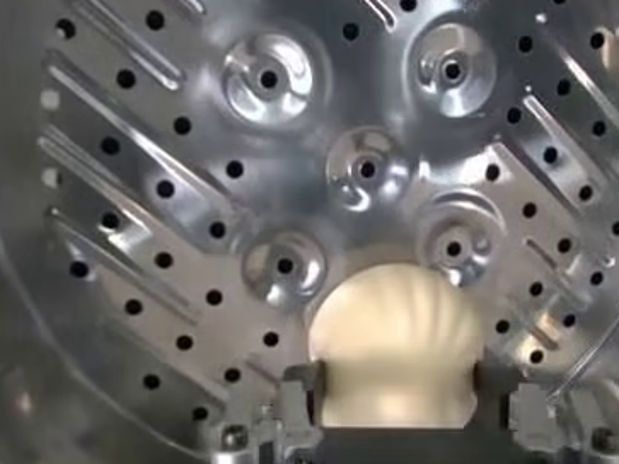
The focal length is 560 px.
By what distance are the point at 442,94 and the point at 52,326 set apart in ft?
0.56

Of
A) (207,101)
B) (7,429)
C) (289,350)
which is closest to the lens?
(7,429)

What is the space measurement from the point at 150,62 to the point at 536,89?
0.15 meters

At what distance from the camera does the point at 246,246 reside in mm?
224

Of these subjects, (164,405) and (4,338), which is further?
(164,405)

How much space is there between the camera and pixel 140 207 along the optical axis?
218 mm

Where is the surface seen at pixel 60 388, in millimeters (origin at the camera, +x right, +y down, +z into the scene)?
(-89, 57, 212)

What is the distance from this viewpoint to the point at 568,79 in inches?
8.57

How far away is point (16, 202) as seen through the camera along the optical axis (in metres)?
0.21

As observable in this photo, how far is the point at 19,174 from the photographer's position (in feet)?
0.68

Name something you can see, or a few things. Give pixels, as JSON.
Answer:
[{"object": "baozi", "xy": [394, 345]}]

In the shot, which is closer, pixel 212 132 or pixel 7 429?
pixel 7 429

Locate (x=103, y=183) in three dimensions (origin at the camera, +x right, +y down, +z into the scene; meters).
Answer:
(-0.075, -0.018, 0.215)

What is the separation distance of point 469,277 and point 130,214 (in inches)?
5.43

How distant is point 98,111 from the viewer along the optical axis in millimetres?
209

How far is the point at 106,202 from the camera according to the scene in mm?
217

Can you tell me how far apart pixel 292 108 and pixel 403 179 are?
0.05 meters

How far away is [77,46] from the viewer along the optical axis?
0.20m
